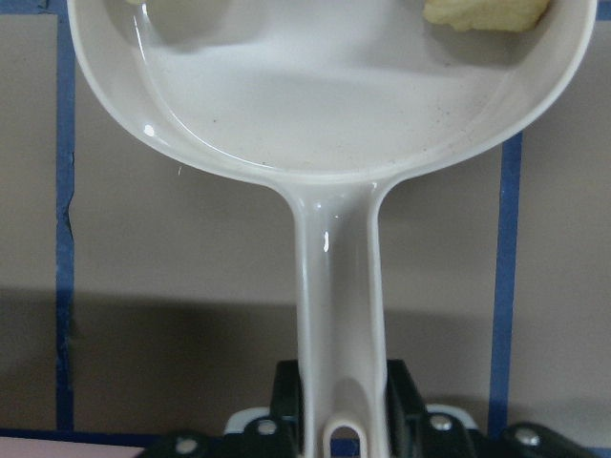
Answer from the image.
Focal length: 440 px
**Question:** How far from the camera would you say the spot at pixel (x=443, y=76) is?
**Answer:** The depth is 20.7 centimeters.

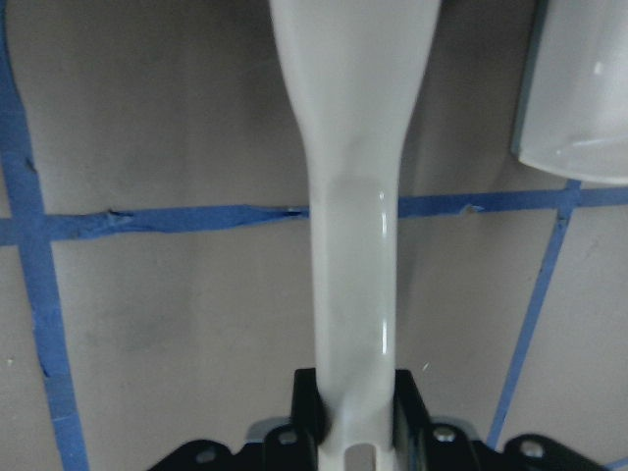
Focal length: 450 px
**Question:** How far from the camera would you say the spot at pixel (x=280, y=168) is?
**Answer:** The depth is 17.5 centimeters.

